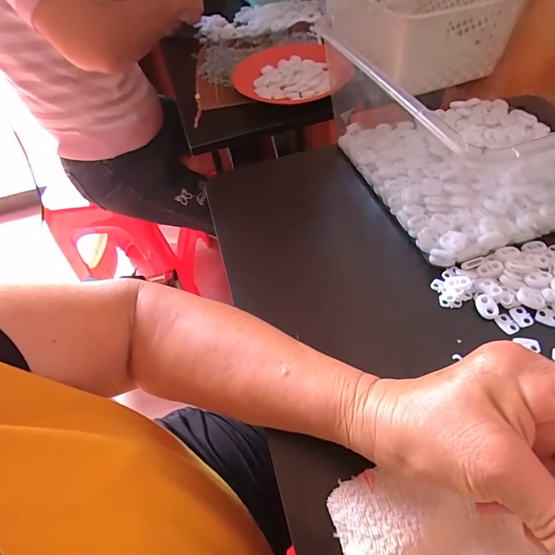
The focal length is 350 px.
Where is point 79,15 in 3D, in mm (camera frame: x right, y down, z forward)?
(-288, -380, 511)

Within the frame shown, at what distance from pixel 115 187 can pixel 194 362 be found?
0.664 m

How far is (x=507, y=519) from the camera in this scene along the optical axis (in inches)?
8.24

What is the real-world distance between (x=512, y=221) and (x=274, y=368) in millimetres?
285

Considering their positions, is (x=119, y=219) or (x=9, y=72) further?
(x=119, y=219)

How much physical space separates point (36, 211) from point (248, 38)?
1379 mm

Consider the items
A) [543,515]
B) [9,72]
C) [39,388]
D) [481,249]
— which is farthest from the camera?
[9,72]

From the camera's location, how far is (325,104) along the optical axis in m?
0.521

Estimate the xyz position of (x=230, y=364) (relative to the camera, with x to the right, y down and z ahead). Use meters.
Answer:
(-0.033, 0.060, 0.243)

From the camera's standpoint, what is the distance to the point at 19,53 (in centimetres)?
58.7

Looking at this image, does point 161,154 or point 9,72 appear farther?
point 161,154

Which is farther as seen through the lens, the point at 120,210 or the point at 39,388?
the point at 120,210

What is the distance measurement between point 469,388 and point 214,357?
158 mm

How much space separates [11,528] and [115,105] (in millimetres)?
767

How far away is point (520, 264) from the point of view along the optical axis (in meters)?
0.323

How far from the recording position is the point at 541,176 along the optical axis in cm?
37.8

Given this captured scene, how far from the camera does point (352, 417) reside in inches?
7.83

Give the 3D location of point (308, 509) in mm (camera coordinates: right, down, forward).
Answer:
(29, 221, 335)

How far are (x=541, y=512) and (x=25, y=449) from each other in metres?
0.228

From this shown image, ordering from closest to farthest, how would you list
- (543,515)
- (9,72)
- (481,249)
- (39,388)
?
(543,515), (39,388), (481,249), (9,72)

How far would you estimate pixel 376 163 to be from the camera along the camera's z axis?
0.421m

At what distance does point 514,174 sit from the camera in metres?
0.374

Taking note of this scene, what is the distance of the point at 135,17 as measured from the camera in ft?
1.721
